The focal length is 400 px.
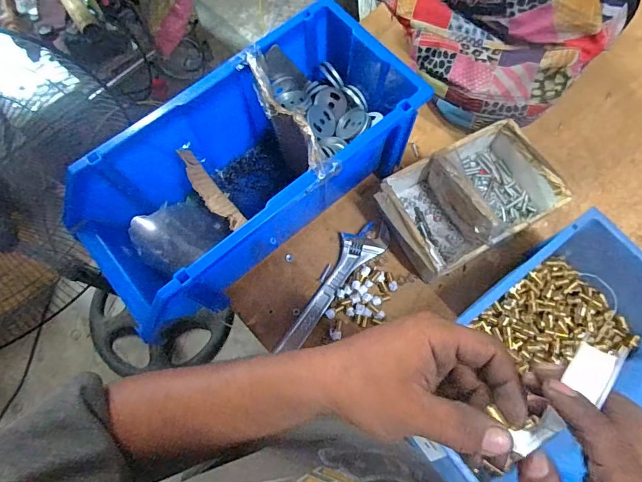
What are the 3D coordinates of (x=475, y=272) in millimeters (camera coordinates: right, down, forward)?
(229, 46, 596)

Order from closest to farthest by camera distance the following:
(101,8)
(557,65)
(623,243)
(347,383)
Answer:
1. (347,383)
2. (623,243)
3. (557,65)
4. (101,8)

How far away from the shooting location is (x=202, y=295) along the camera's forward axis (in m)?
0.502

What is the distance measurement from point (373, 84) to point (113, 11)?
1.287m

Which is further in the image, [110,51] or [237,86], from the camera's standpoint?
[110,51]

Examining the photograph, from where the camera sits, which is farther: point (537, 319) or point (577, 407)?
point (537, 319)

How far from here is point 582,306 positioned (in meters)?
0.536

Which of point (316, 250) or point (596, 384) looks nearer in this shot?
point (596, 384)

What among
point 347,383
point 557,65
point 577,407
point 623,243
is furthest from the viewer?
point 557,65

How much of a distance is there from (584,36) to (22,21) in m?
1.606

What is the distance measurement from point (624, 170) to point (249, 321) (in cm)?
62.2

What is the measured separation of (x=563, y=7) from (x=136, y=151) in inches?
22.14

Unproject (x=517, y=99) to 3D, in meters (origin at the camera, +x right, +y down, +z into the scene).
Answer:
(0.272, -0.195, 0.554)

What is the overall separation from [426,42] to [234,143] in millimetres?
318

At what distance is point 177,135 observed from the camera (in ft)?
1.724

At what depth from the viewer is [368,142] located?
0.478 meters

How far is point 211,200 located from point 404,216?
0.840 feet

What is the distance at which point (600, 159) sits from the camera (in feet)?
2.091

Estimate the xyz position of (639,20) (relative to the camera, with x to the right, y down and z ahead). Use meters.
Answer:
(0.568, -0.393, 0.714)

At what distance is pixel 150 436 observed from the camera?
0.986 ft

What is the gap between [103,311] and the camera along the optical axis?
1.344 m

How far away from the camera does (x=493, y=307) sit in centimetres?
55.3

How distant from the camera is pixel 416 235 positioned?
0.526 meters
